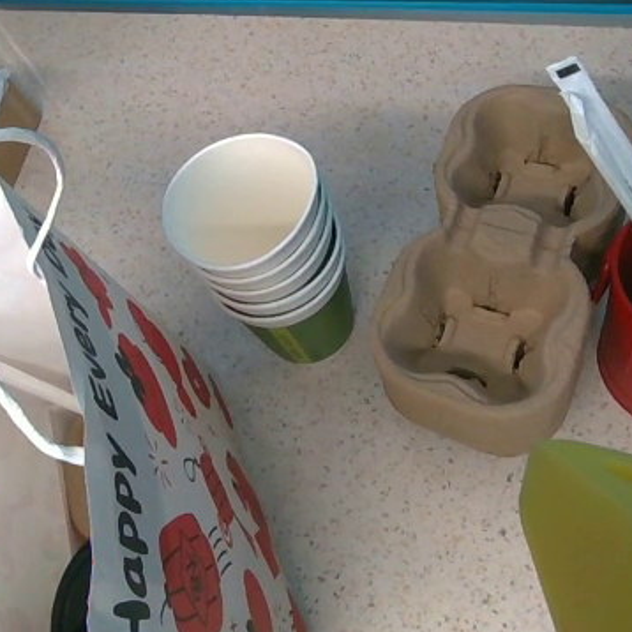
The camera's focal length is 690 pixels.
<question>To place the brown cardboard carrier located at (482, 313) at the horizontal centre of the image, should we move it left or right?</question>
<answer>Left.</answer>
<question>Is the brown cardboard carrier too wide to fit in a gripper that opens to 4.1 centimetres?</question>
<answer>Yes.</answer>
